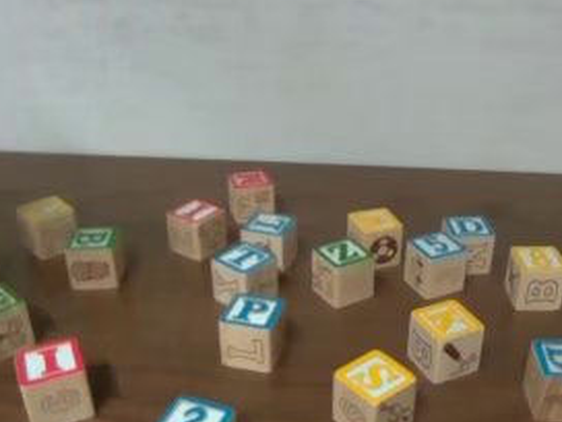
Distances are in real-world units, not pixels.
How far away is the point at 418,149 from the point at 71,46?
31.3cm

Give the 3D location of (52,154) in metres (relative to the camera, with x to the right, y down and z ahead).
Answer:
(-0.212, -0.052, 0.655)

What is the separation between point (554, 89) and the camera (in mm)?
558

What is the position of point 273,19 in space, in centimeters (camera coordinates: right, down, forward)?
(-0.4, -15.6, 56.9)

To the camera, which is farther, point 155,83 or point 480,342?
point 155,83

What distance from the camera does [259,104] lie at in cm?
60.3

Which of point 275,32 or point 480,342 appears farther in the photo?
point 275,32

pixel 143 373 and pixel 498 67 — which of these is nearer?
pixel 143 373

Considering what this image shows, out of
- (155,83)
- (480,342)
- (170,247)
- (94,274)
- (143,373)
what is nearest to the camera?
(480,342)

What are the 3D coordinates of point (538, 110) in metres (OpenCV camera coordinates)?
(0.222, -0.086, 0.568)

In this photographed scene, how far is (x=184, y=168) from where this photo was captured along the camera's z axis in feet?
2.032

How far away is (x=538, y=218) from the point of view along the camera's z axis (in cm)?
51.2

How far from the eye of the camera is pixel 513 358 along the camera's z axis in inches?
14.25

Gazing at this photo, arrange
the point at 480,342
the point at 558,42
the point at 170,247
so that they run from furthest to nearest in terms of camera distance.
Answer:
the point at 558,42 > the point at 170,247 > the point at 480,342

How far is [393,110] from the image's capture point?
0.587 m

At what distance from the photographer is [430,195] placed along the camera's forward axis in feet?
1.828

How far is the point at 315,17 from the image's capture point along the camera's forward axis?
56.3cm

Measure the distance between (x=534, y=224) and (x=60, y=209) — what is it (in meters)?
0.347

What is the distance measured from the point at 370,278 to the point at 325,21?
0.810 feet

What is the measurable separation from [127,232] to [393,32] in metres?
0.267

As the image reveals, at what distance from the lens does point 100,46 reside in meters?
0.601

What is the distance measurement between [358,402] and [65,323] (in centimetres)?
19.9

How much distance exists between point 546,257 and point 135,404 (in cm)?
25.4
